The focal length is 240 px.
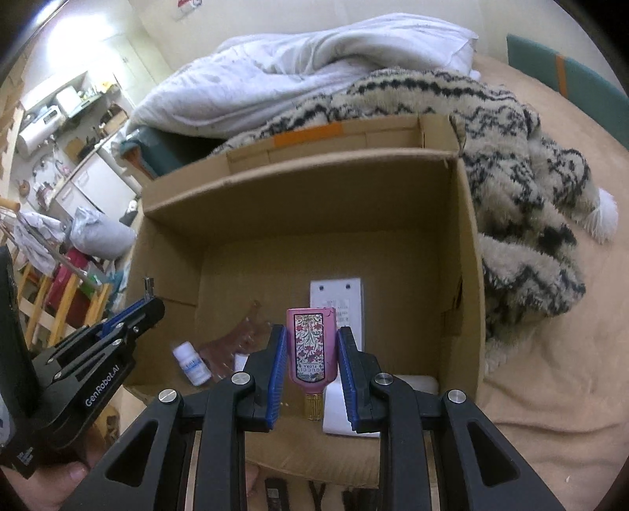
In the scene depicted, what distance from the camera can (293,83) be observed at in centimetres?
43.3

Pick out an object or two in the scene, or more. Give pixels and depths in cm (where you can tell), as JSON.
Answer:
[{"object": "patterned blanket", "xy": [523, 197]}, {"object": "pink perfume bottle", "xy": [313, 346], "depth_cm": 11.1}, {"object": "small white bottle", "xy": [192, 364], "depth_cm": 22.8}]

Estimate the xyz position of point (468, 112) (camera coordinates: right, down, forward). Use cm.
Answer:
(21.4, -22.1, 22.7)

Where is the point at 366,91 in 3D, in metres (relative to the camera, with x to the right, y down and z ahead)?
(0.083, -0.281, 0.290)

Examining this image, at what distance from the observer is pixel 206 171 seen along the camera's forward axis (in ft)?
0.985

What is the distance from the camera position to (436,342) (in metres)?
0.180

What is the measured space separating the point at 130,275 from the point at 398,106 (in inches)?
15.56

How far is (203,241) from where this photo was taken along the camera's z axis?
28.3 cm

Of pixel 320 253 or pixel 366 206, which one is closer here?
pixel 366 206

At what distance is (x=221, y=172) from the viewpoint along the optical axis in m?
0.329

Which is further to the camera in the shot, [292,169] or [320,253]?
[320,253]

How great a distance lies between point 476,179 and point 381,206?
0.358 ft

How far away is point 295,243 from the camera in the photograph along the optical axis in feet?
0.824

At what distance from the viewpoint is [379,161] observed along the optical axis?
129 mm

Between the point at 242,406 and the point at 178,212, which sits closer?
the point at 242,406

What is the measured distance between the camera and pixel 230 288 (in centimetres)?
26.7

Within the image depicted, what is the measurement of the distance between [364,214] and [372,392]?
0.506 feet

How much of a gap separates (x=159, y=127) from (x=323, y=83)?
38.3 cm
